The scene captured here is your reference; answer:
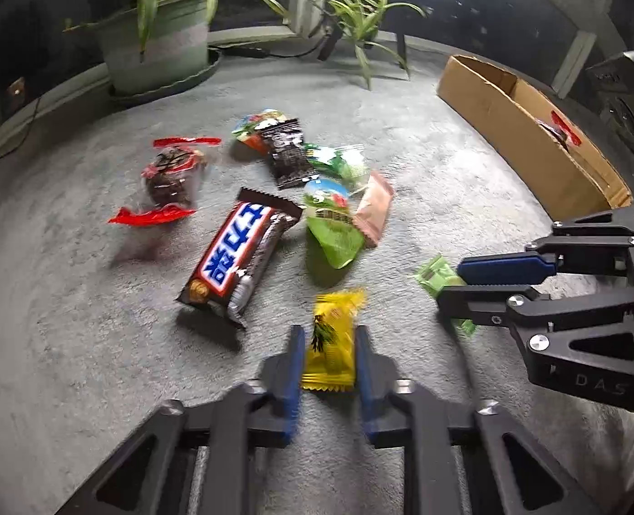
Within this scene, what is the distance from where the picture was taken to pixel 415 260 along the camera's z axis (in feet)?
0.515

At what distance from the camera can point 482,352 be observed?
5.11 inches

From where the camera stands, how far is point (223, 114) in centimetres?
22.1

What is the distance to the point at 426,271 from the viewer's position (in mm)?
154

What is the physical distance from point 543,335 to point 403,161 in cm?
16.8

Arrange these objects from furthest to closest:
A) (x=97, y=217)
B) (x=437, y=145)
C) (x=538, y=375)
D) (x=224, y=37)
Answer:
(x=224, y=37) > (x=437, y=145) > (x=97, y=217) > (x=538, y=375)

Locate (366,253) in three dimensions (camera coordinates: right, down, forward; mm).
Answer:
(28, -2, 157)

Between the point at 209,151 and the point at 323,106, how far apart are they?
0.384 feet

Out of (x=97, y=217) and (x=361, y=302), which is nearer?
(x=361, y=302)

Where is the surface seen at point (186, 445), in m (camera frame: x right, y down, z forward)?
(-0.037, 0.051, 0.058)

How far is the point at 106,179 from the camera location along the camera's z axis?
0.563 feet

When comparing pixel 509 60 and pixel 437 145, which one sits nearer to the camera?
pixel 437 145

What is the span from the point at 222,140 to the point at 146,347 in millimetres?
161

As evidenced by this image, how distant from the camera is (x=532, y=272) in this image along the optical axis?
11.3 centimetres

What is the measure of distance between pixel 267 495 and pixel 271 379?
0.209 feet

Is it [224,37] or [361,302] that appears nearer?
[361,302]

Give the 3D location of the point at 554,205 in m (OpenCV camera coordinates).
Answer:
(0.223, -0.050, 0.190)

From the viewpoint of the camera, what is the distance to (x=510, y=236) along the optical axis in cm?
17.8

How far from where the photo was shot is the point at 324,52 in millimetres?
307

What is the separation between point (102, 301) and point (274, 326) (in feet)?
0.339

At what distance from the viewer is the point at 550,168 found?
180mm

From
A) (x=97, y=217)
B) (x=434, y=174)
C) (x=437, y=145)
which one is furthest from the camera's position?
(x=437, y=145)

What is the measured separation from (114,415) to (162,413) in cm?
7.3
